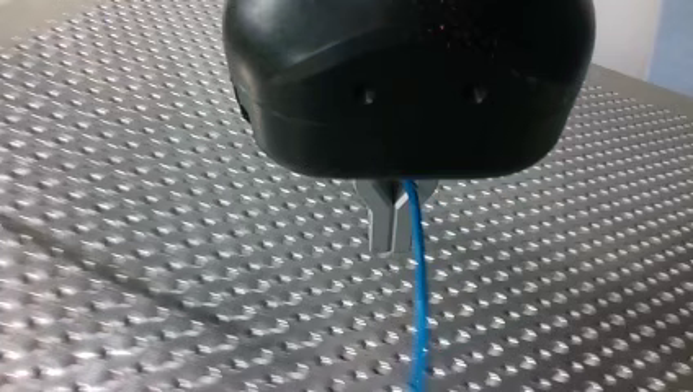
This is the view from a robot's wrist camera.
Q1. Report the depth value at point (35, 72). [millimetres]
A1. 391mm

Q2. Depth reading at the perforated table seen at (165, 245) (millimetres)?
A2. 300mm

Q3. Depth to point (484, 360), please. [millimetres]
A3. 289mm

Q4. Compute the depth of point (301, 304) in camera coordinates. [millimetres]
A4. 289mm

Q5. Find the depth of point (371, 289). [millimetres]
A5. 308mm

